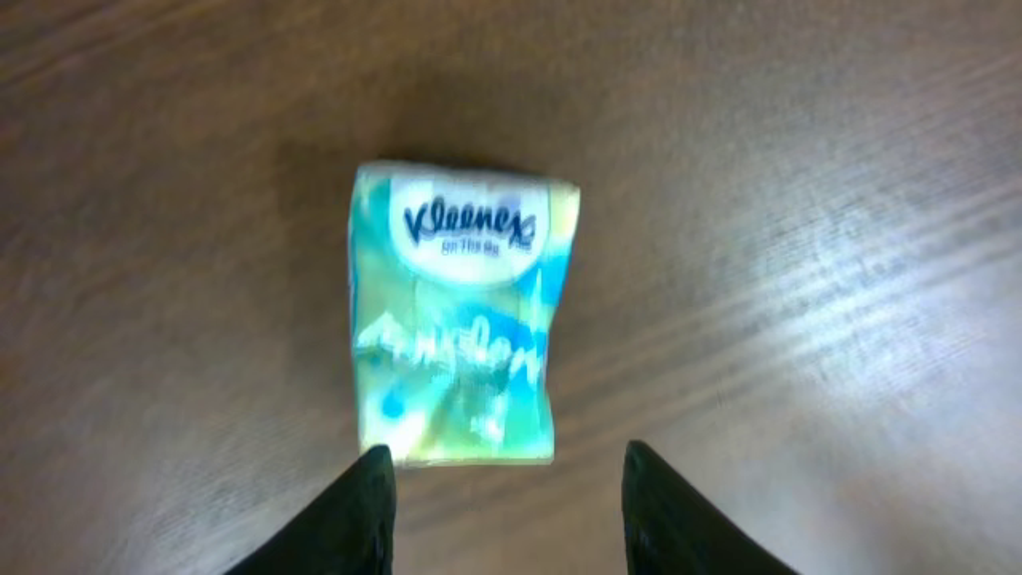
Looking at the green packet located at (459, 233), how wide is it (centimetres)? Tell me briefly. Close to 4.7 cm.
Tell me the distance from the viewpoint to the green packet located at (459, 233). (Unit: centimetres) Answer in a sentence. I'd say 11.6 cm.
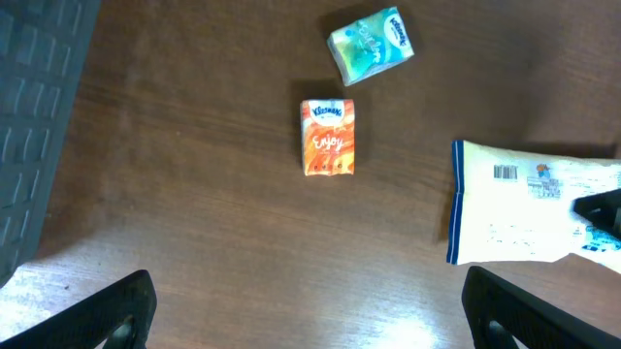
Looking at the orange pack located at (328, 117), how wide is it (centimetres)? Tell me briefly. Close to 5.0 cm.
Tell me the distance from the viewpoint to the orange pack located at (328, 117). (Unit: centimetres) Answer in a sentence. I'd say 30.8 cm.
